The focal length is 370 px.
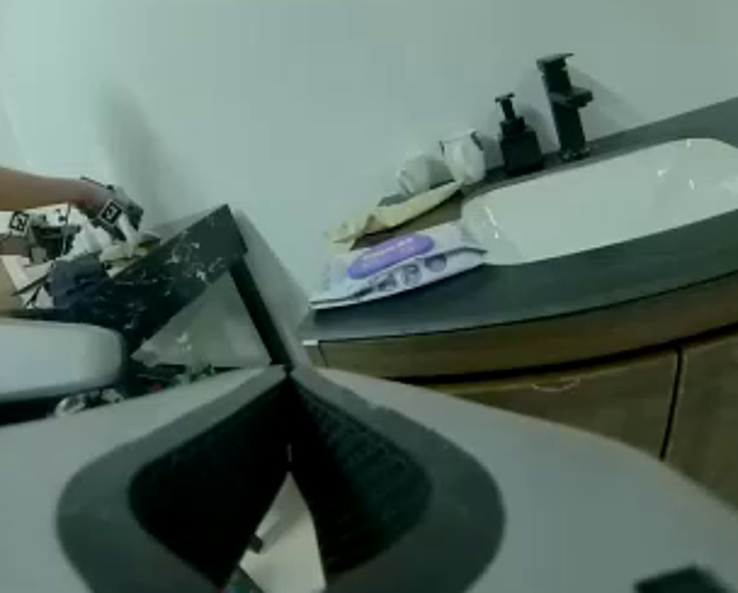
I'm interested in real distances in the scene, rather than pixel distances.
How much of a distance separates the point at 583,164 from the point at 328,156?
523mm

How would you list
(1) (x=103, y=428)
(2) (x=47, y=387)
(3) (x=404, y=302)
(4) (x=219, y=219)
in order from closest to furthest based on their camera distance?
(1) (x=103, y=428)
(2) (x=47, y=387)
(3) (x=404, y=302)
(4) (x=219, y=219)

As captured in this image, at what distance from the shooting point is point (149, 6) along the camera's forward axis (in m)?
0.65

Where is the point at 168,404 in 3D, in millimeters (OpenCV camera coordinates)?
(-46, 28, 82)

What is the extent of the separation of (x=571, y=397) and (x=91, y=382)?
42.1 cm

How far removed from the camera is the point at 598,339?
346 mm

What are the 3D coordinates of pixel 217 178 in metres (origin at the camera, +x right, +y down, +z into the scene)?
(-0.408, -0.309, 0.895)

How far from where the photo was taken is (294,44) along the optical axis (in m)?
0.66

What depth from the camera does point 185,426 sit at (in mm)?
72

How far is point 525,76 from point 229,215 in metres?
0.78

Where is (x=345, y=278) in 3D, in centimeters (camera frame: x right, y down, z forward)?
(-2.9, -2.2, 47.2)

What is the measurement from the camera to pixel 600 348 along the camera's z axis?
1.152 ft

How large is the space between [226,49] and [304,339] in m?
0.72

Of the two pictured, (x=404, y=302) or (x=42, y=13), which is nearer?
(x=404, y=302)

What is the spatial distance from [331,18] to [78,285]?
77.2 centimetres

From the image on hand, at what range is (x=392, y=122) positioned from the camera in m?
0.72

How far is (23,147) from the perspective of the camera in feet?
3.41

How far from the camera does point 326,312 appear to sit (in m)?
0.46

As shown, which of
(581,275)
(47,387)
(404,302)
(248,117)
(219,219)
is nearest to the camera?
(47,387)

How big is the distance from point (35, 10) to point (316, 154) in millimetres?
1223

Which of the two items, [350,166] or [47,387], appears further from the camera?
[350,166]

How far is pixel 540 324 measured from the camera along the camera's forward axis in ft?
1.15

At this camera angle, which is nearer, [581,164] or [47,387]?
[47,387]
